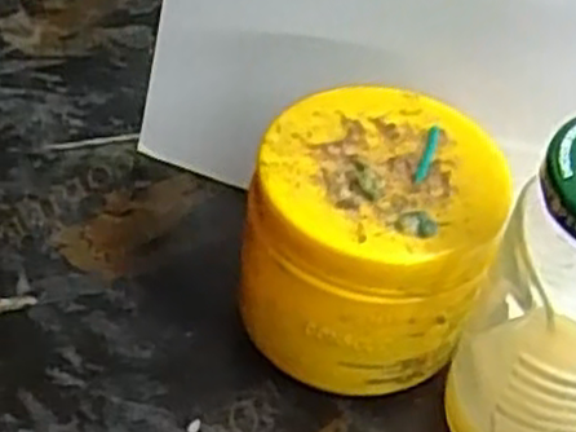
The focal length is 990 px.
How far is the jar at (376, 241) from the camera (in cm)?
38.7
